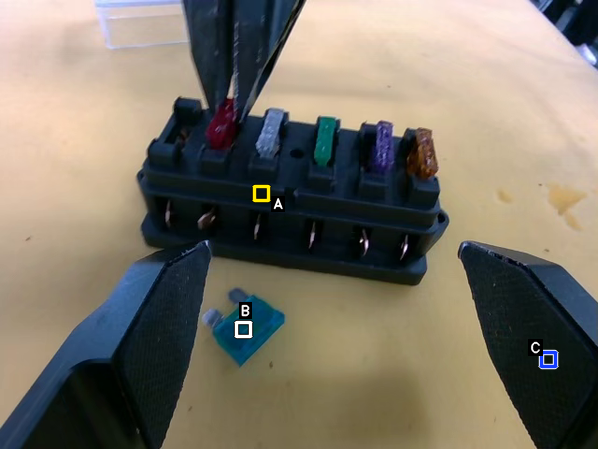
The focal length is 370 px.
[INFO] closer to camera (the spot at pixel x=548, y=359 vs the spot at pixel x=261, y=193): The spot at pixel x=548, y=359
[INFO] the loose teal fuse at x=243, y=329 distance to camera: 0.108 meters
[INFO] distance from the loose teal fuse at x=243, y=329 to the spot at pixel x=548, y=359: 0.075 meters
